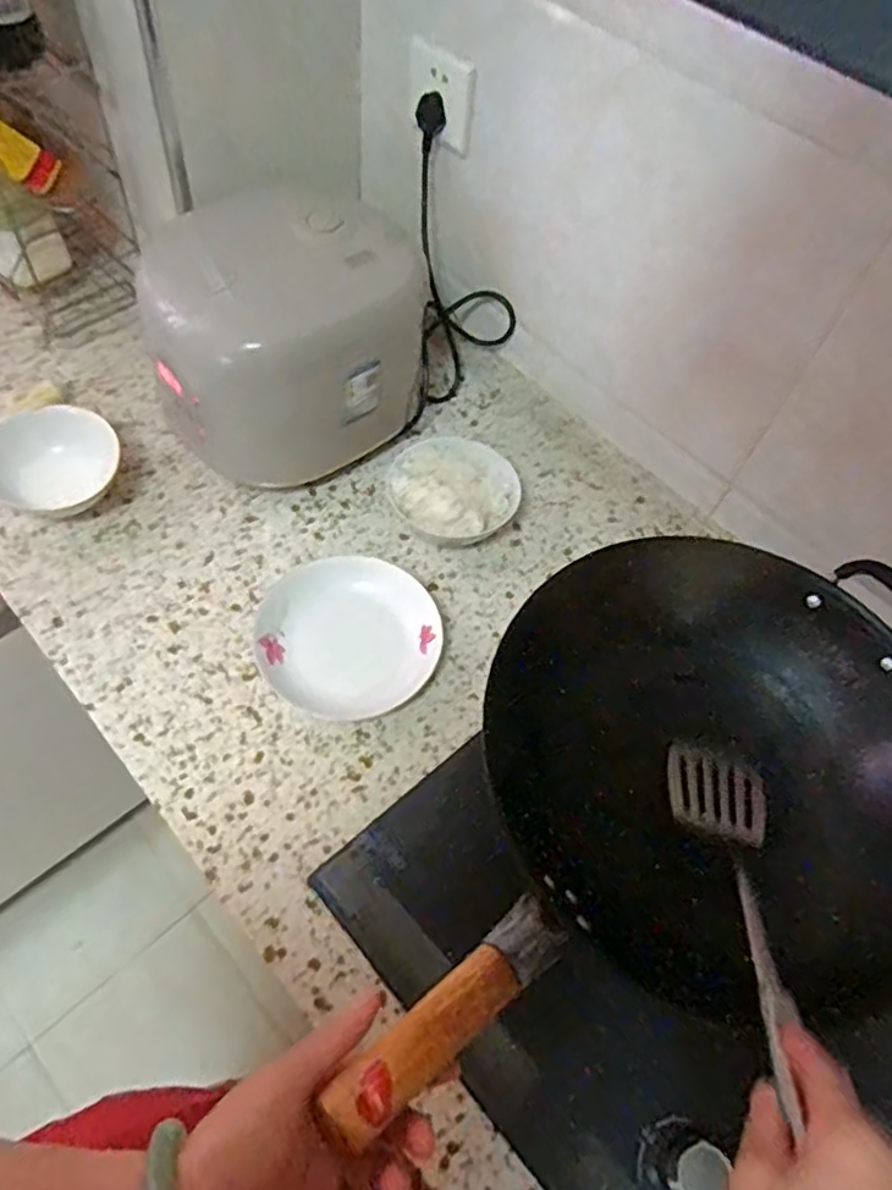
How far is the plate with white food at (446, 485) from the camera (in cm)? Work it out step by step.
Endpoints: (386, 491), (522, 491)
Real size ≈ 14.3 cm
Apparent size = 522 - 386 = 136 px
Focal length ≈ 740 px
Depth = focal length · real size / apparent size = 740 · 14.3 / 136 = 77.8 cm
